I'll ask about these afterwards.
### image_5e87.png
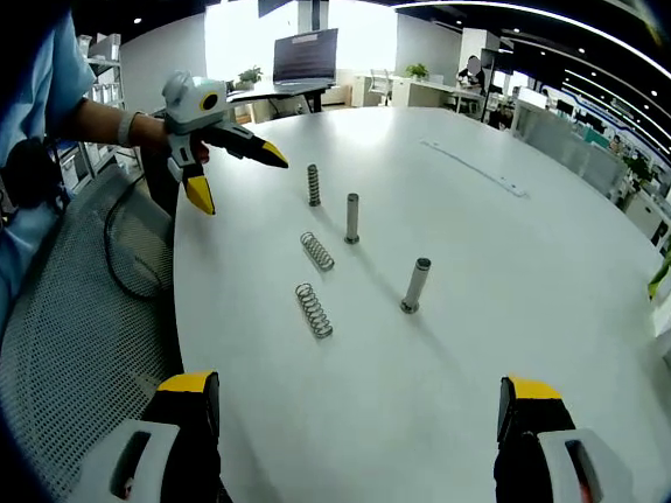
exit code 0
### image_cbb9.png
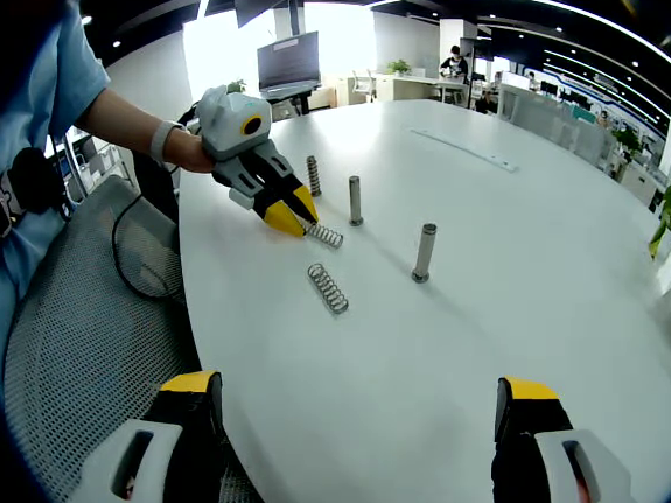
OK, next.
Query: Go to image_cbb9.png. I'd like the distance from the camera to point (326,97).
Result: 408.3 cm
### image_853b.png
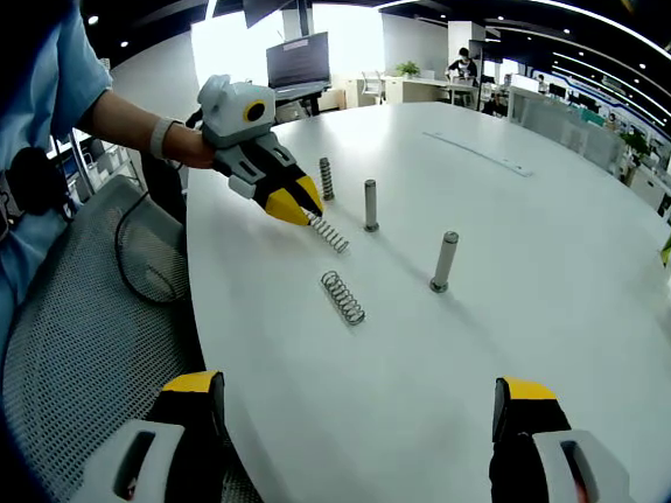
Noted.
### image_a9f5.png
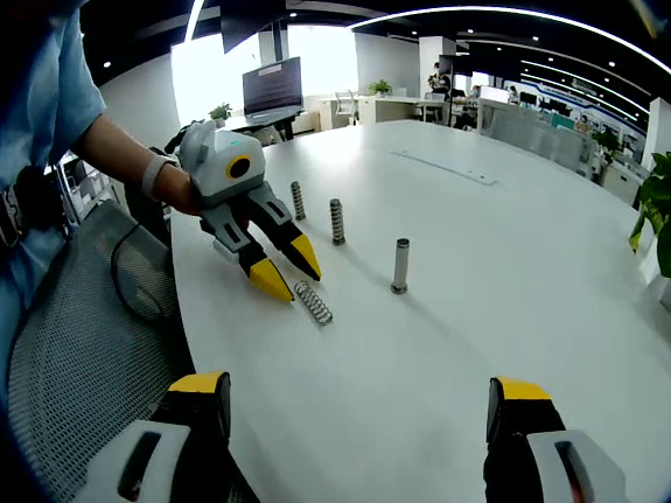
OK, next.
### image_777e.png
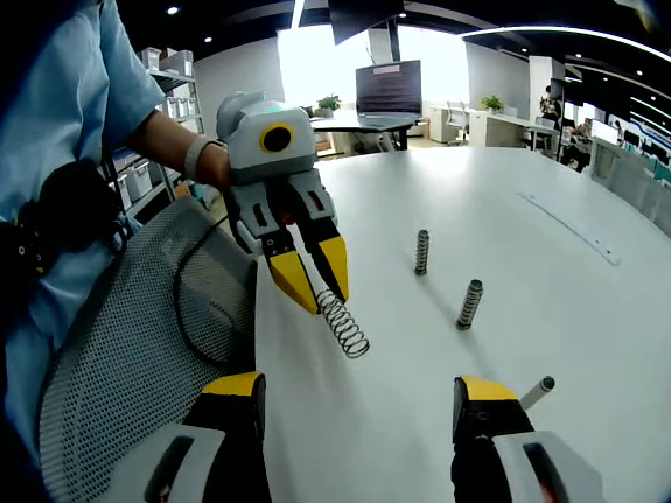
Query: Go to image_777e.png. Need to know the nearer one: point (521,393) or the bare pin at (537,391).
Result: The bare pin at (537,391)
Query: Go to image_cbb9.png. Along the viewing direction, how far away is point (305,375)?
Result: 16.6 cm
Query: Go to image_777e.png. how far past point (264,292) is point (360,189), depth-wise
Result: 23.5 cm
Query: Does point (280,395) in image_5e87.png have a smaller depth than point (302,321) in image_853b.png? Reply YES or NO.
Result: YES
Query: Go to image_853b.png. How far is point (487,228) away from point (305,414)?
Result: 27.8 cm
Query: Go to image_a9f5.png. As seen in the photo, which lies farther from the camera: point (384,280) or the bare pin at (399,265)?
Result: Point (384,280)
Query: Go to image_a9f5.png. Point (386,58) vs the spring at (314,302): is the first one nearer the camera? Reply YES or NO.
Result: NO
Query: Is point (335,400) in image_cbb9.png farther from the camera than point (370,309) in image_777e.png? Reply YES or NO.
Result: NO
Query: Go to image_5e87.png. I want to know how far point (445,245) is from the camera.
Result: 27.7 cm
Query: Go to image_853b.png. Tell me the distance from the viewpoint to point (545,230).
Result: 24.8 cm
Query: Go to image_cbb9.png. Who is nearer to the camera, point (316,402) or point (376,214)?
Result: Point (316,402)
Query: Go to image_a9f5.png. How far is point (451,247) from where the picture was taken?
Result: 28.6 cm
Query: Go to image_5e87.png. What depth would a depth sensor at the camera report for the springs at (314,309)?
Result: 20.9 cm
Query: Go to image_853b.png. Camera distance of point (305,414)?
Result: 14.1 cm
